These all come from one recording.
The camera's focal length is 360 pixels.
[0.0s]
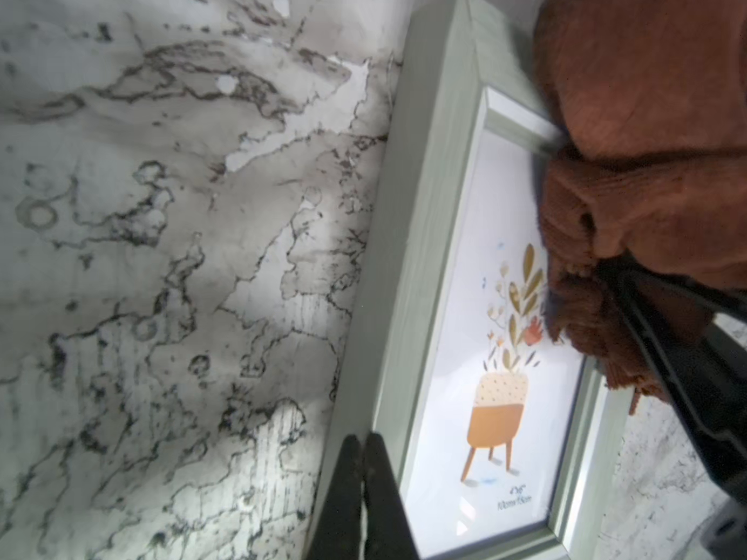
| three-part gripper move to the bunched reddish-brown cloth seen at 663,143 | Right: 77 mm, up: 69 mm, forward: 28 mm. |
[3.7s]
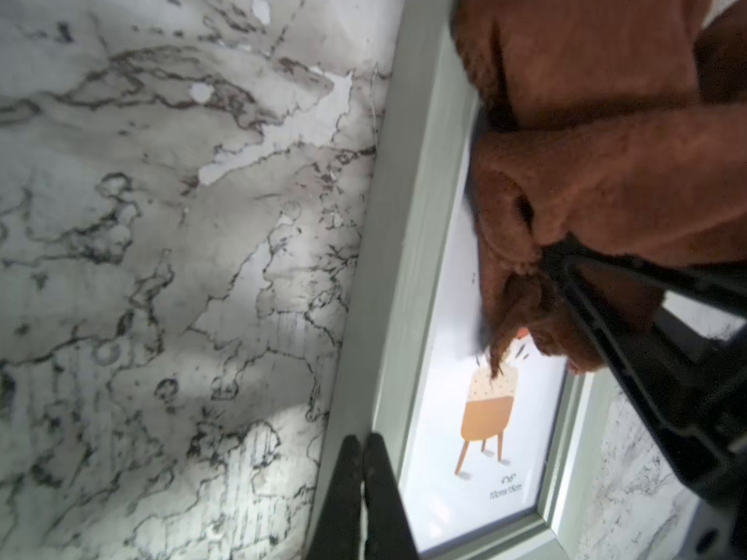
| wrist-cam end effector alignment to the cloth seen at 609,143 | Right: 53 mm, up: 72 mm. |
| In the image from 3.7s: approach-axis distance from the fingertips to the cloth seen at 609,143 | 13 mm. |
